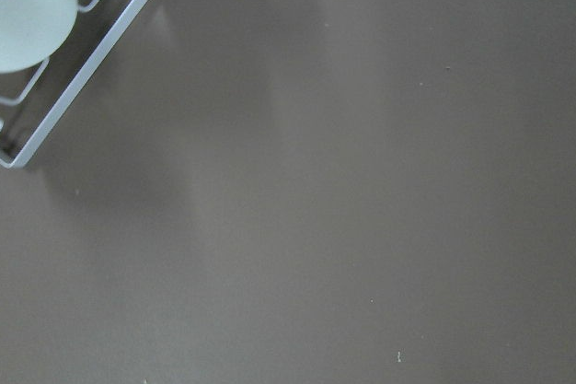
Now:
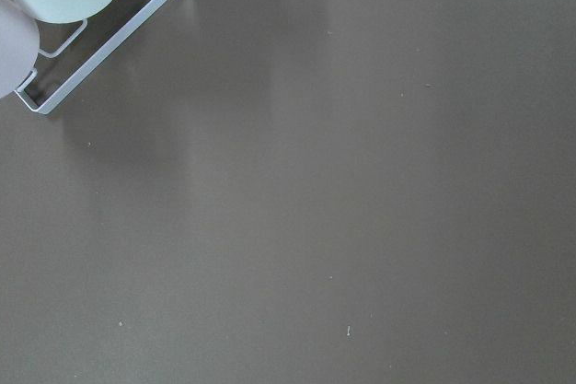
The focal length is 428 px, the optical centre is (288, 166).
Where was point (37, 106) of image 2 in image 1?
[11, 159]
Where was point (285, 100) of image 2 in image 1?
[286, 110]
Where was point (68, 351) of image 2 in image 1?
out of view
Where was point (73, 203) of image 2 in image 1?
[70, 260]
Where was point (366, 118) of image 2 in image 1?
[380, 116]
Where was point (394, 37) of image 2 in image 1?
[397, 19]
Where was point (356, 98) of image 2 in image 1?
[365, 95]
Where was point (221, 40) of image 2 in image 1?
[202, 53]
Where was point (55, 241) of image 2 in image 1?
[59, 305]
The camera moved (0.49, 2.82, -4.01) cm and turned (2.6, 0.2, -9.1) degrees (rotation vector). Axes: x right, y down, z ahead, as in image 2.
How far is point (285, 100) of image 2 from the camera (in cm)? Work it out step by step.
Same point in image 1: (286, 110)
Lens distortion: small
Without the rotation = (286, 110) rotated by (-2.6, -0.2, 9.1) degrees = (292, 130)
Parallax in y = 130 - 100 = 30 px
Pixels from centre = 130 - 166 = -36 px
Depth = (focal length × move down - pixels from centre × move ahead) / parallax = (428 × 2.82 - (-36) × (-4.01)) / 30 = (1206.96 - 144.36) / 30 = 1062.6 / 30 = 35.4 cm
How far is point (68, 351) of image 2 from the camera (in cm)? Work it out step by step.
Same point in image 1: out of view, so can't triangulate
Depth by eye ≈ 35.6 cm
